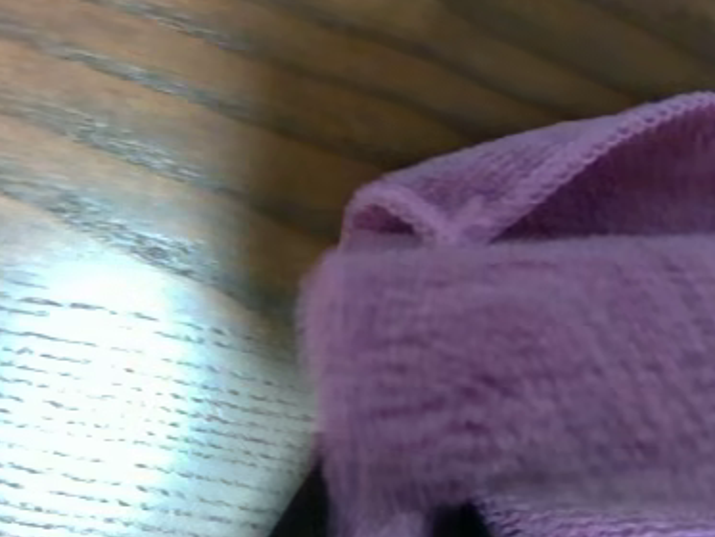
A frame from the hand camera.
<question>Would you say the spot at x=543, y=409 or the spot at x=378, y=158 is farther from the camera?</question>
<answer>the spot at x=378, y=158</answer>
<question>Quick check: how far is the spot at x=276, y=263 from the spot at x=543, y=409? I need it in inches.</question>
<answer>2.2 inches</answer>
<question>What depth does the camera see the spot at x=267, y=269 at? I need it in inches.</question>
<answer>4.8 inches</answer>
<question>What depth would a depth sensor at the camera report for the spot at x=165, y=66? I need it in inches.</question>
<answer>4.4 inches</answer>
